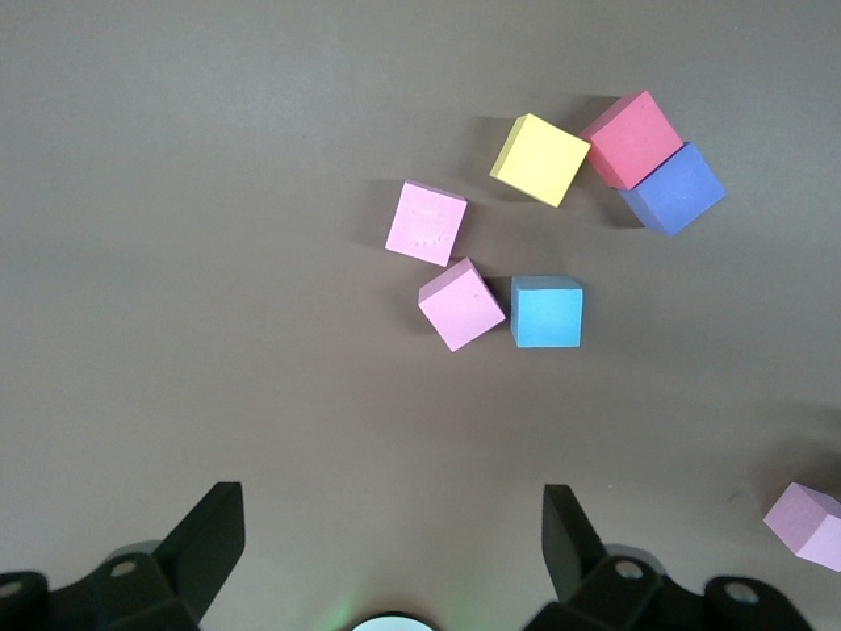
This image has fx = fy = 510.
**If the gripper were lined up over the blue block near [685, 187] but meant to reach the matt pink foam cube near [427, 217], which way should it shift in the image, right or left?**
Left

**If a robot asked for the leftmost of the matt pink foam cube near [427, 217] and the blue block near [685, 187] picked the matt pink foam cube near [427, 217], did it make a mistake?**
No

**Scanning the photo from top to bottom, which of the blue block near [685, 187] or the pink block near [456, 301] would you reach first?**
The blue block

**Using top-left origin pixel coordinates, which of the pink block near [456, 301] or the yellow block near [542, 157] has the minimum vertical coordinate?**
The yellow block

